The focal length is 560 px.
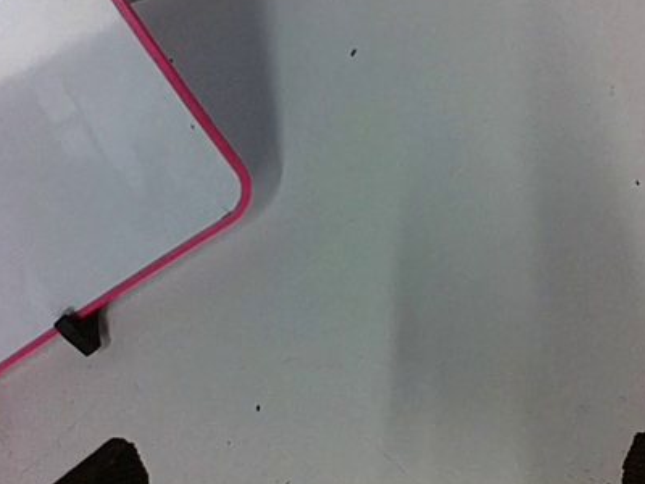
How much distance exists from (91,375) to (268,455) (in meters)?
0.14

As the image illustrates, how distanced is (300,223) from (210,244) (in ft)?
0.20

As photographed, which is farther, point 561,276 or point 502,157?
point 502,157

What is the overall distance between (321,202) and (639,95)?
0.20 meters

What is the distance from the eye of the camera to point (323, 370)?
29.1 centimetres

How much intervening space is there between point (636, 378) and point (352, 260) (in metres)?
0.16

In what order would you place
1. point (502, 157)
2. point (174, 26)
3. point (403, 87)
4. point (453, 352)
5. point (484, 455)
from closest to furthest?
point (484, 455) → point (453, 352) → point (502, 157) → point (403, 87) → point (174, 26)

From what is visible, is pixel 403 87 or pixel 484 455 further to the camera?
pixel 403 87

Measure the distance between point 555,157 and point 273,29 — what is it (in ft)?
0.78

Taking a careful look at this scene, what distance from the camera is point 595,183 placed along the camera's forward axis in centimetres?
26.9

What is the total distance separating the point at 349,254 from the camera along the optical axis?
0.31 meters

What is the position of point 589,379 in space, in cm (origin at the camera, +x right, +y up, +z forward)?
(12.5, -6.8, 23.8)

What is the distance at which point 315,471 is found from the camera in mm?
272

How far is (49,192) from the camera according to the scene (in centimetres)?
29.1

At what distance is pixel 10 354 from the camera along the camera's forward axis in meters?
0.35

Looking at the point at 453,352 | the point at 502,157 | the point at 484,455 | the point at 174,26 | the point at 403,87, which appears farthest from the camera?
the point at 174,26

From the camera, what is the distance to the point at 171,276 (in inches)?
13.83

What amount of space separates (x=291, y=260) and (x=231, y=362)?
0.07 m

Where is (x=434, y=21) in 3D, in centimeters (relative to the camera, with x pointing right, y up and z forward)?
(7.4, 14.9, 35.0)

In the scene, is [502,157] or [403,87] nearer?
[502,157]

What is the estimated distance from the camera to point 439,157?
31.1 centimetres

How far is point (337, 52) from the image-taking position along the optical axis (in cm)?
37.1

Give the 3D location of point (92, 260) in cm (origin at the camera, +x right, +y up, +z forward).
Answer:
(-14.0, -1.3, 32.1)
